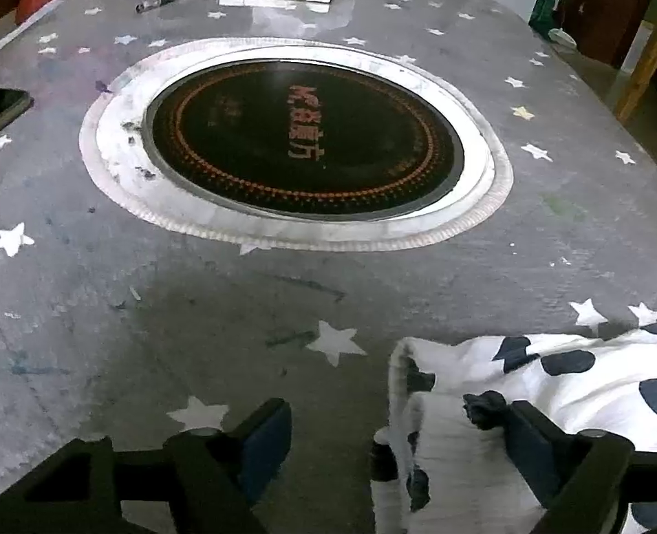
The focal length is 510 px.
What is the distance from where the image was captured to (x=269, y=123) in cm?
36.2

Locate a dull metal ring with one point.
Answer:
(109, 174)

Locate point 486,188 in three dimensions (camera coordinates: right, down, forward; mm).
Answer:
(107, -54, 337)

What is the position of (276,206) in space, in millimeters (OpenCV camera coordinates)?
(-30, -34, 292)

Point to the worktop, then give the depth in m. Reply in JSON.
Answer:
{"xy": [52, 353], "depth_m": 0.198}

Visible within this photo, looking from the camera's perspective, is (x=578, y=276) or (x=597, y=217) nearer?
(x=578, y=276)

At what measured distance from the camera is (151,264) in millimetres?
244

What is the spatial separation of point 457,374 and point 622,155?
0.383 meters

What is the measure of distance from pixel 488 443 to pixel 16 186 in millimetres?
295

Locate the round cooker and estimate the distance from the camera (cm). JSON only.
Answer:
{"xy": [298, 140], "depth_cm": 35.0}

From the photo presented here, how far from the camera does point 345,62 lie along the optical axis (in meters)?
0.468

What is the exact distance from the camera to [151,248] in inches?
9.89

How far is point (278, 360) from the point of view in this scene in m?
0.214

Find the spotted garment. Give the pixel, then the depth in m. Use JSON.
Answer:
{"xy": [615, 387], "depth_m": 0.165}

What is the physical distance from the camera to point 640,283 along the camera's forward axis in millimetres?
287

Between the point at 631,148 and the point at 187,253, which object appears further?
the point at 631,148

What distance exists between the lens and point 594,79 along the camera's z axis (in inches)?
108.99

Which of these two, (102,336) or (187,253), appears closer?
(102,336)

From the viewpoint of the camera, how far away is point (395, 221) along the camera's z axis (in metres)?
0.296

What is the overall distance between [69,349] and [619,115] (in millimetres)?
2030

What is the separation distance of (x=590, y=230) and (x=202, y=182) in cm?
25.8
